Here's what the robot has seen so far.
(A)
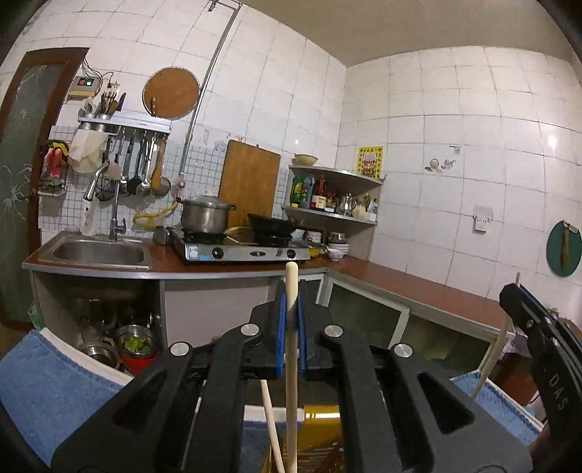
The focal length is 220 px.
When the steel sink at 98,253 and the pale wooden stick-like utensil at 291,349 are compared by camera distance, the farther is the steel sink.
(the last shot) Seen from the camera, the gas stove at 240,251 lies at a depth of 100.3cm.
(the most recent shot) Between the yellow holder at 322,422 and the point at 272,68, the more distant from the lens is the point at 272,68.
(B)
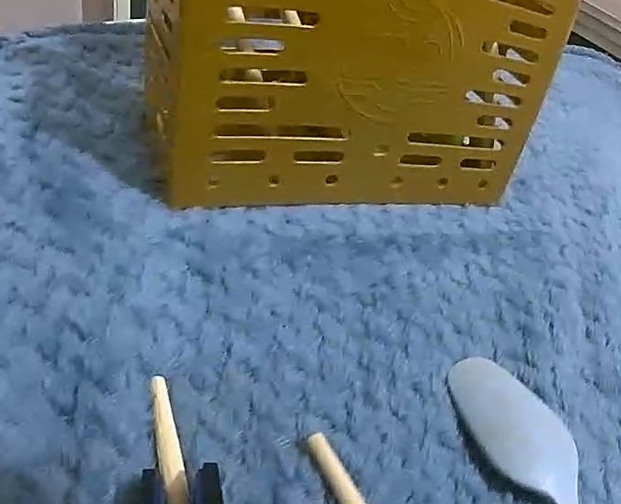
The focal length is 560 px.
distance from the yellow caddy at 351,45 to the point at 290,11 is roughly 2.5cm
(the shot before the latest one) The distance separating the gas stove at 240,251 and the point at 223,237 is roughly 14.7cm.
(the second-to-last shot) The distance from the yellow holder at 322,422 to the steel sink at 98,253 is 101.8cm.
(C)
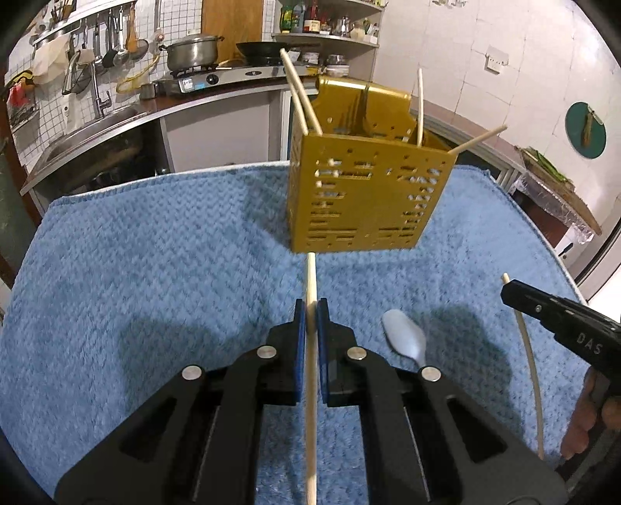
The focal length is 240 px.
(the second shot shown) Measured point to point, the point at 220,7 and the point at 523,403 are 14.8cm apart.
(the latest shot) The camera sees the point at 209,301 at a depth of 20.0cm.
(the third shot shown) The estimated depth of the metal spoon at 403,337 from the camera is 18.9cm.
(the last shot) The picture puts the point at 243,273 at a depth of 22.5cm.
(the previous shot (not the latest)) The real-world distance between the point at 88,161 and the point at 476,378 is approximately 16.2cm.
